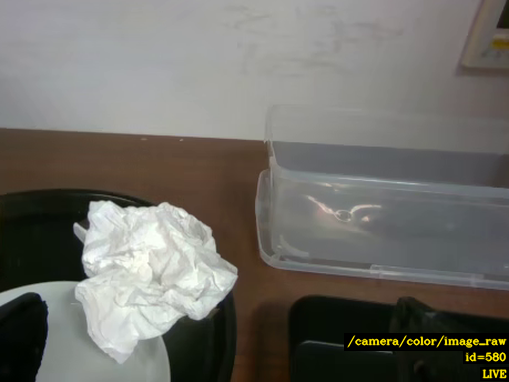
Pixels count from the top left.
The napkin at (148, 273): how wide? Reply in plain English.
Somewhere near 0.117 metres.

